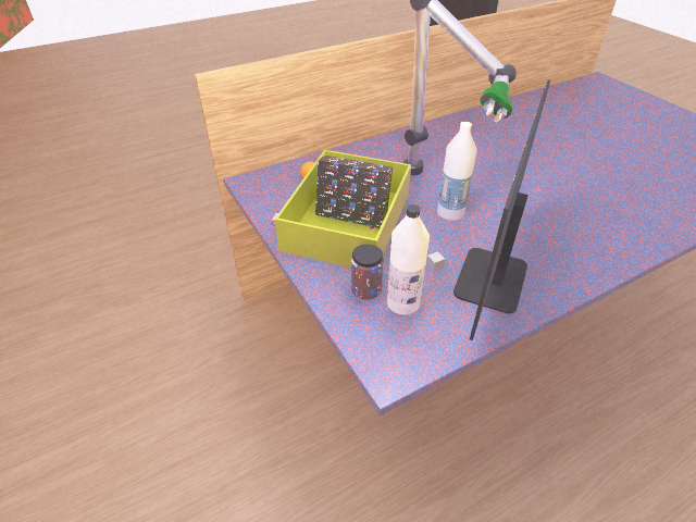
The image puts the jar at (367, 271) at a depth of 4.1 feet.
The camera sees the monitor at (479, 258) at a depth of 4.7 feet.
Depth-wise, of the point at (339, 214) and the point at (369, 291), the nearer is the point at (369, 291).
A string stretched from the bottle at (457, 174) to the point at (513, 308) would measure 1.4 feet.
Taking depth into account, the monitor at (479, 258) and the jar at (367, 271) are 1.3 feet apart.
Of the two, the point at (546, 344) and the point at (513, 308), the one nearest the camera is the point at (513, 308).
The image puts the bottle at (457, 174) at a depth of 4.8 feet.
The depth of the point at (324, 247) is 4.6 feet.
